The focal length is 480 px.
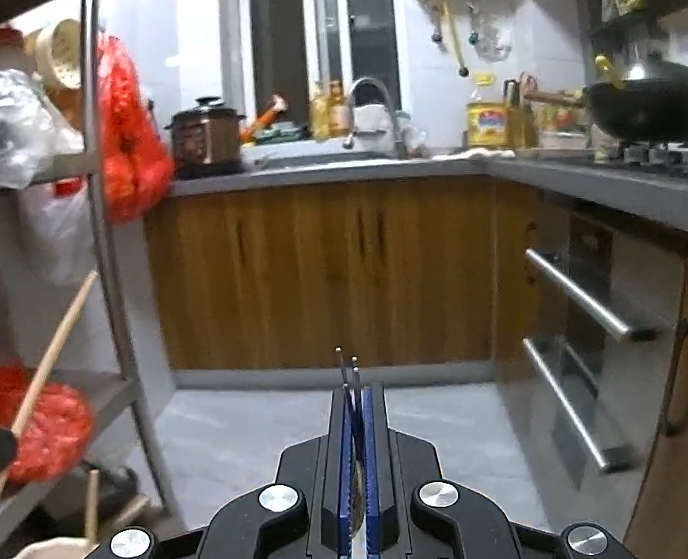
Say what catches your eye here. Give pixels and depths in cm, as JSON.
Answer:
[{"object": "wok", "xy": [654, 105], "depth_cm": 76.6}]

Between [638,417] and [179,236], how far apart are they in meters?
1.47

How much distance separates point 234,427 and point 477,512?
1.55 meters

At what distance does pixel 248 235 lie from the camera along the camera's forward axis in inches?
61.75

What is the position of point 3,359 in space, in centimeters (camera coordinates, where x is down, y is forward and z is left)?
(14.8, 72.8, 64.4)

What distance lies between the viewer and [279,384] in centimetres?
171.1

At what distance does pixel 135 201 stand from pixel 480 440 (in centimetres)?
124.6

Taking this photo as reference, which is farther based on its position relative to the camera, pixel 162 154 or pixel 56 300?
pixel 162 154

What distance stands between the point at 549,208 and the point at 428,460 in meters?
0.95

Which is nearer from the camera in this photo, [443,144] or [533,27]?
[533,27]

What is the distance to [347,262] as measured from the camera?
156.2cm

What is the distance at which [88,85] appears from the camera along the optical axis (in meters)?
0.70

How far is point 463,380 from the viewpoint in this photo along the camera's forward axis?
1.64 meters

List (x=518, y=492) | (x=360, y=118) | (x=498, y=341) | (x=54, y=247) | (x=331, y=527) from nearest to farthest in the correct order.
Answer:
1. (x=331, y=527)
2. (x=54, y=247)
3. (x=518, y=492)
4. (x=498, y=341)
5. (x=360, y=118)

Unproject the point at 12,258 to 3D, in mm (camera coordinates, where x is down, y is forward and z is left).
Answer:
(-51, 922, 772)

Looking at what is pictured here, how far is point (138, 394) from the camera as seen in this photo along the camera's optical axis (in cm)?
86.0

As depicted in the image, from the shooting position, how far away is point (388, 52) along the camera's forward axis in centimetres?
199.8

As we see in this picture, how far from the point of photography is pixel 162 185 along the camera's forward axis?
1.42 m
